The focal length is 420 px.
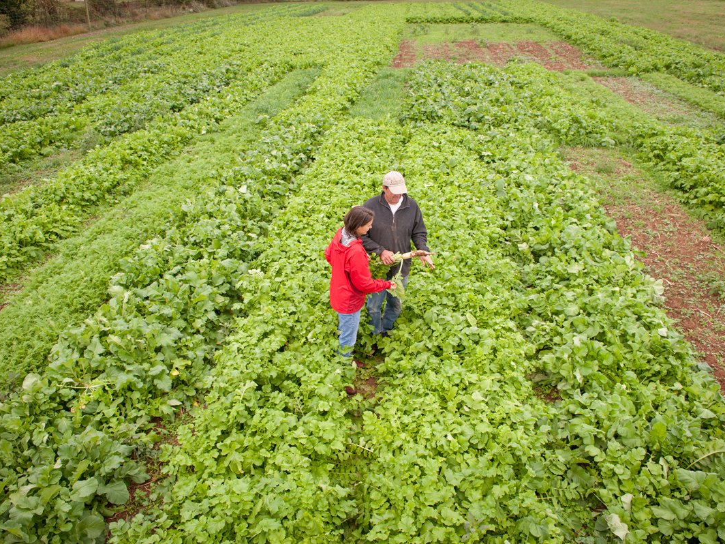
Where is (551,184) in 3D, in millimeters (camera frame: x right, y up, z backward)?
(4285, 1980, -9426)

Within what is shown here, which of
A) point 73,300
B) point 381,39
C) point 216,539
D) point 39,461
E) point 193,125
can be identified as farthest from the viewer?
point 381,39

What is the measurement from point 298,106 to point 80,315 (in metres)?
10.3

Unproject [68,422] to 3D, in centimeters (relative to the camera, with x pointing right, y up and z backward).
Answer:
(-329, -168, -479)

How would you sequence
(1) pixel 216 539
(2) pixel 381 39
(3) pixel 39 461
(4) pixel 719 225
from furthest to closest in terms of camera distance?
(2) pixel 381 39, (4) pixel 719 225, (3) pixel 39 461, (1) pixel 216 539

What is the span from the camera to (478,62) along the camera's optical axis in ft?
67.2

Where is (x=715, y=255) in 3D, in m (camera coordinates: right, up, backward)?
(6.84, 0.31, -8.00)

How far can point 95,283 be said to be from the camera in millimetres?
7256

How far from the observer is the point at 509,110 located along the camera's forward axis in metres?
13.7

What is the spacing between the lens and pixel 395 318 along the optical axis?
237 inches

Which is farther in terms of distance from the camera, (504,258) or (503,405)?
(504,258)

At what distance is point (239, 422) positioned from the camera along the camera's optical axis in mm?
4614

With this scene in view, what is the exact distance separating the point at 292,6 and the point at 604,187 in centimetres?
4725

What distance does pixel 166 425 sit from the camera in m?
5.26

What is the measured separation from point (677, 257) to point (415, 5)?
44.3 meters

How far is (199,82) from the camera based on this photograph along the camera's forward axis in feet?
58.6

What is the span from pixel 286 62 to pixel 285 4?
3506 cm

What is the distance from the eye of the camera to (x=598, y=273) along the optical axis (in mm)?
6652

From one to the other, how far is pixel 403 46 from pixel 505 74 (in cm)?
1096

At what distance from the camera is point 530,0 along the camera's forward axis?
45.2 metres

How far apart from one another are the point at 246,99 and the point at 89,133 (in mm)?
5616

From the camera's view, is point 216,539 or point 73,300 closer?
point 216,539

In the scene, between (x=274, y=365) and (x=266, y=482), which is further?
(x=274, y=365)
